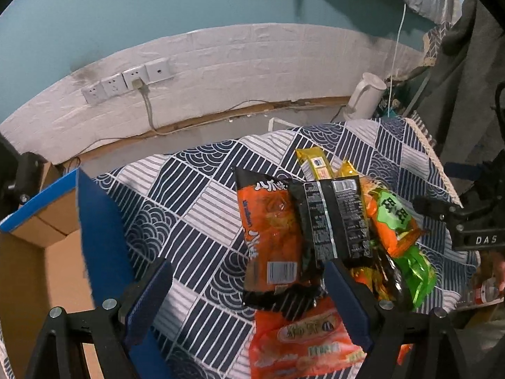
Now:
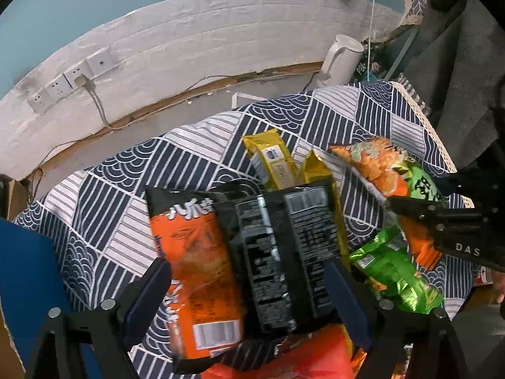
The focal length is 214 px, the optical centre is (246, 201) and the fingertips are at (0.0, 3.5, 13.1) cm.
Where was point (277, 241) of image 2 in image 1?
[327, 206]
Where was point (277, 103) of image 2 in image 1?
[319, 128]
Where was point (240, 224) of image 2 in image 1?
[306, 195]
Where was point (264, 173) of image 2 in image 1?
[311, 175]
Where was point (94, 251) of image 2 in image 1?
[173, 215]
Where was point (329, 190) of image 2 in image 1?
[357, 182]
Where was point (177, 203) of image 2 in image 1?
[261, 180]
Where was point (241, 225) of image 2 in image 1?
[306, 195]
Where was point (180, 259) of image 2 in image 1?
[262, 216]
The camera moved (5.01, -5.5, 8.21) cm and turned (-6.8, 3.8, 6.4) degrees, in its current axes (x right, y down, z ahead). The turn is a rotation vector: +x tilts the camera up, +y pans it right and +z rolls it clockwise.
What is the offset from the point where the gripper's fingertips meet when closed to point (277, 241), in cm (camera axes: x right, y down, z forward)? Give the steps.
In image 1: (327, 206)
Lens distortion: small
Corrected for the turn = (327, 206) rotated by (6.8, -3.8, -6.4) degrees = (310, 173)
Shift in y = 173 − 241 = -68 px
Pixels from centre = 173 − 201 = -28 px
Depth = (focal length × move down − pixels from centre × move ahead) ÷ shift = (214 × (-5.5) − (-28) × 8.21) ÷ (-68) = (-1177 − (-229.88)) ÷ (-68) = -947.12 ÷ (-68) = 13.9 cm
Right of the camera = (x − centre x) × depth ÷ focal length = (277 − 246) × 13.9 ÷ 214 = 2.0 cm
Down from the camera = (y − centre y) × depth ÷ focal length = (241 − 201) × 13.9 ÷ 214 = 2.6 cm
From the fingertips = (right, down, depth) − fingertips = (2.0, 2.6, 13.9) − (0.0, 3.5, 13.1) = (2.0, -0.9, 0.8) cm
Would the fingertips close on that exact spot? maybe
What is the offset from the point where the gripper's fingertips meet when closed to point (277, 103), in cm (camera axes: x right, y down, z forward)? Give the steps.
In image 1: (319, 128)
Lens distortion: too large to triangulate
Depth ≈ 25.6 cm
Right of the camera ≈ 4.0 cm
Down from the camera ≈ -12.7 cm
From the fingertips = (right, down, depth) − fingertips = (4.0, -12.7, 25.6) − (0.0, 3.5, 13.1) = (4.0, -16.2, 12.5) cm
Would the fingertips close on that exact spot? no
